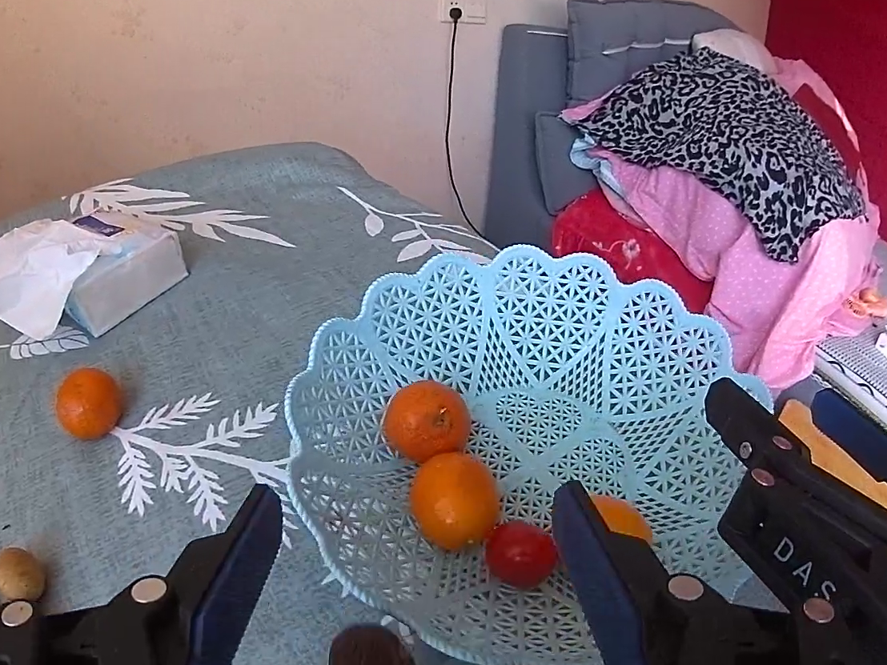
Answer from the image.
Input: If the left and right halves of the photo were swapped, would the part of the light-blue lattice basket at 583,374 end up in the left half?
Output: yes
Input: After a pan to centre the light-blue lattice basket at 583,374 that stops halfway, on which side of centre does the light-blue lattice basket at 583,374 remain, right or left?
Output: right
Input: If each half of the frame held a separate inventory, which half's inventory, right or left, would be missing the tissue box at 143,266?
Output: right
